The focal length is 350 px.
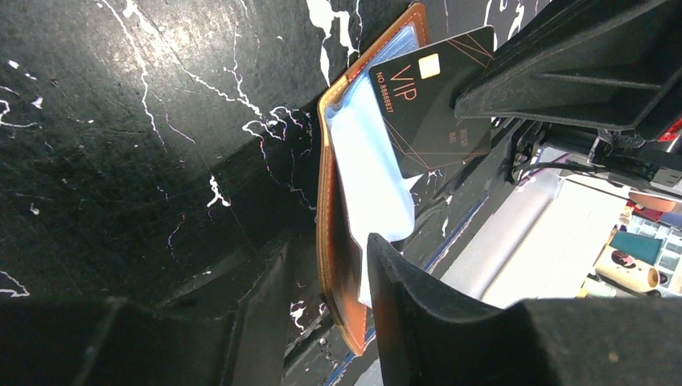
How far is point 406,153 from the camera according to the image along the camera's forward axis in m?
0.195

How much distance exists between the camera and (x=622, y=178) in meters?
0.372

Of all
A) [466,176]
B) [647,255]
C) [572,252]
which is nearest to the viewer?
[466,176]

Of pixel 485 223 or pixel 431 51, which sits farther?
pixel 485 223

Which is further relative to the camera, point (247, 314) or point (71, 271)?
point (71, 271)

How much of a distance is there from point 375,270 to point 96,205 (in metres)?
0.090

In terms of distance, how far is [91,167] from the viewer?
98mm

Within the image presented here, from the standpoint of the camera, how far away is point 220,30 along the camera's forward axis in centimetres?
10.9

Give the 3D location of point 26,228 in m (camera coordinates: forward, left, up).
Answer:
(0.093, 0.084, -0.009)

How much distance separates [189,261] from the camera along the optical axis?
137mm

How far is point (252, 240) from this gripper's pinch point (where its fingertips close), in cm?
3.6

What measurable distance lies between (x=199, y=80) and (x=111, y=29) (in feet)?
0.088

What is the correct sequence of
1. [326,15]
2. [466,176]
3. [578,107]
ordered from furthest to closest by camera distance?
[466,176] > [578,107] > [326,15]

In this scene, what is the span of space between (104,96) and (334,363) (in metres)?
0.267

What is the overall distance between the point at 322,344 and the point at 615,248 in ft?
9.625

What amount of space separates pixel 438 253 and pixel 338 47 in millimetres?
269

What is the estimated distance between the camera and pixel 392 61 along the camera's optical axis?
0.504 feet

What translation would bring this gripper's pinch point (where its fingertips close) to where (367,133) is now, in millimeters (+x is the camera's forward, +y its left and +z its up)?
(19, -18, 48)

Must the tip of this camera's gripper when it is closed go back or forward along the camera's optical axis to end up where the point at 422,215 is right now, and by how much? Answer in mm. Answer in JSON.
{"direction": "forward", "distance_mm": 144}

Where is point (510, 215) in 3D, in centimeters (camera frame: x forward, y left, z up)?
(53.7, -27.3, -3.0)

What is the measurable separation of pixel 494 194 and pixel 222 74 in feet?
1.260

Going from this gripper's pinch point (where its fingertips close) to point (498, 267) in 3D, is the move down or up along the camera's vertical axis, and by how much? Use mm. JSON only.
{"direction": "down", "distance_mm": 116}

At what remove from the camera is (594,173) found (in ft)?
1.304

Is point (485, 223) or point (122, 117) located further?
point (485, 223)

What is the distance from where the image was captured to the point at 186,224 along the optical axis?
129mm

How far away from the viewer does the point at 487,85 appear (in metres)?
0.156

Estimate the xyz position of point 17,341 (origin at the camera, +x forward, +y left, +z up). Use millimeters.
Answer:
(31, 29, -13)
